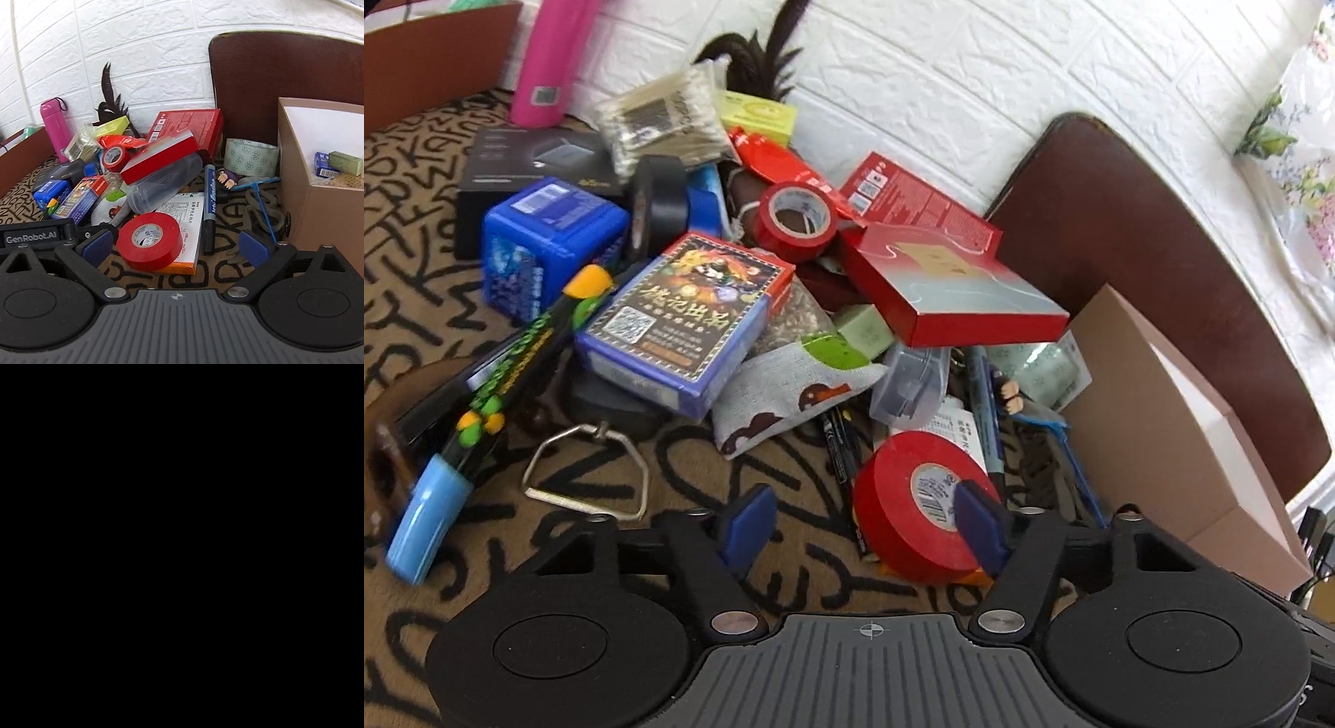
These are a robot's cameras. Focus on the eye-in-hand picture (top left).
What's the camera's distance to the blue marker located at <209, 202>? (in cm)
about 27.1 centimeters
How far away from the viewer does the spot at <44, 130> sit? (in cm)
about 57.6 centimeters
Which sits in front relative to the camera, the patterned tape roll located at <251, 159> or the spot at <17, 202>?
the patterned tape roll located at <251, 159>
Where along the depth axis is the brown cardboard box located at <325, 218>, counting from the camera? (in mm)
about 125 millimeters
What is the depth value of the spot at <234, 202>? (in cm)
about 29.8 centimeters
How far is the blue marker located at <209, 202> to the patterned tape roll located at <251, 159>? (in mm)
about 94 millimeters
